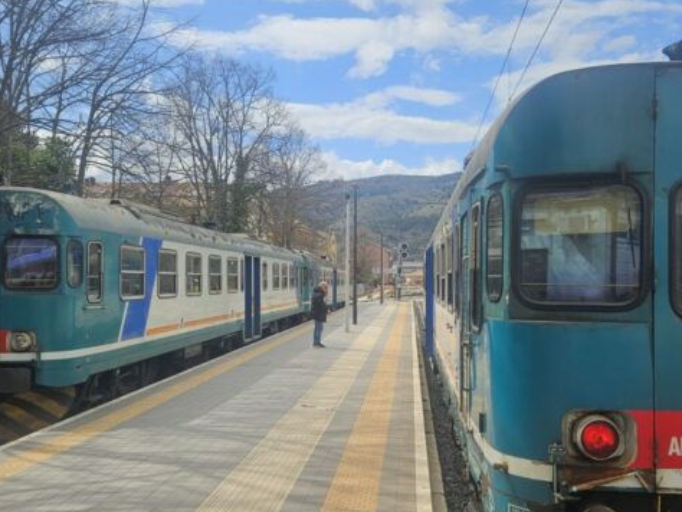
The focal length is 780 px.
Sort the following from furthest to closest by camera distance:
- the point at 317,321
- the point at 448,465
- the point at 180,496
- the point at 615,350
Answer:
the point at 317,321
the point at 448,465
the point at 180,496
the point at 615,350

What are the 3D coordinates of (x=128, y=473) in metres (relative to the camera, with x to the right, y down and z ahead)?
(-1.95, 2.02, 7.33)

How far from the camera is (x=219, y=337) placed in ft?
59.7

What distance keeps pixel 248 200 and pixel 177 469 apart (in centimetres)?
3832

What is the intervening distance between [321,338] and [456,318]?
14.0 meters

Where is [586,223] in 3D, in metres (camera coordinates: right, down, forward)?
(1.25, -0.16, 3.95)

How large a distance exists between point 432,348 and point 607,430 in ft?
34.4

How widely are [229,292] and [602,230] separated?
15.6 m

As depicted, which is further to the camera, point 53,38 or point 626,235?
point 53,38

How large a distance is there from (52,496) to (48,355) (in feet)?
11.9

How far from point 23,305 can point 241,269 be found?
10417 millimetres

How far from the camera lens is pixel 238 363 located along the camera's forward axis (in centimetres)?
1632

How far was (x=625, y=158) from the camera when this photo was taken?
152 inches

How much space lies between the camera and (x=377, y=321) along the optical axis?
32.5 metres

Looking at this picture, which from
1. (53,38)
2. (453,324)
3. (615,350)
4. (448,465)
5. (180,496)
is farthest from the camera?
(53,38)

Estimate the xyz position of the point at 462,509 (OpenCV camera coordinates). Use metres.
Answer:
(1.18, 2.46, 7.50)

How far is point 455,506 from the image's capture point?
7.62m

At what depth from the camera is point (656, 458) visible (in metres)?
3.69

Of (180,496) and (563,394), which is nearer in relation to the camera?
(563,394)

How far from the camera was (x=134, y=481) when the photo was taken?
7081mm

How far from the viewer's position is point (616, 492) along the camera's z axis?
3.73 m

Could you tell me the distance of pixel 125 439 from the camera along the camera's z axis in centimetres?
882

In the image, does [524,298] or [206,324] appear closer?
[524,298]
